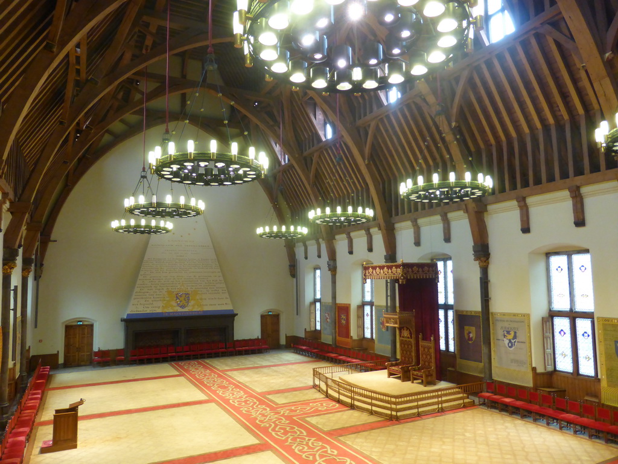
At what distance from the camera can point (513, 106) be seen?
436 inches

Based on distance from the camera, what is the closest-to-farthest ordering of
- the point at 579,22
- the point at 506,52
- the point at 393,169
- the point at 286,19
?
the point at 286,19 → the point at 579,22 → the point at 506,52 → the point at 393,169

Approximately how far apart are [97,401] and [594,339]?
515 inches

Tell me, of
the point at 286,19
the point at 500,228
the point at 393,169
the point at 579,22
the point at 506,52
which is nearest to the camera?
the point at 286,19

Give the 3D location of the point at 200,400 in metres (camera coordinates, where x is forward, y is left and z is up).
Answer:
(12.77, 3.09, -4.78)

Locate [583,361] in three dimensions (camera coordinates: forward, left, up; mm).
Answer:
(10672, -6515, -3068)

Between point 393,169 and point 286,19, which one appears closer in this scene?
point 286,19

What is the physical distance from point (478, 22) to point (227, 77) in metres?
16.8

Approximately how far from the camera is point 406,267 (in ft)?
42.9

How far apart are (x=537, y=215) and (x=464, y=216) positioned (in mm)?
2326

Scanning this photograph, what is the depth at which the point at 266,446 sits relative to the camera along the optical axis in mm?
9070

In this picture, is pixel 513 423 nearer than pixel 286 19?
No

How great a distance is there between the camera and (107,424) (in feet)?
35.0

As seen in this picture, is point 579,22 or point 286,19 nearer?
point 286,19

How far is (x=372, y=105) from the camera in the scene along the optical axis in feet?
47.4

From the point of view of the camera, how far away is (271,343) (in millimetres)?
22500

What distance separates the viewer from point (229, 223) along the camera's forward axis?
71.7 ft

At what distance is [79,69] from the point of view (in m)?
11.9

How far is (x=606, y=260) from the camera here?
981 centimetres

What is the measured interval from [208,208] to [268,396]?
10932 millimetres

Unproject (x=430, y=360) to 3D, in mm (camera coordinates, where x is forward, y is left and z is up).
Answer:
(12898, -3483, -3691)

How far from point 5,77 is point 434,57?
24.0 feet

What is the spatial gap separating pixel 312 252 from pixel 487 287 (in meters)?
10.6
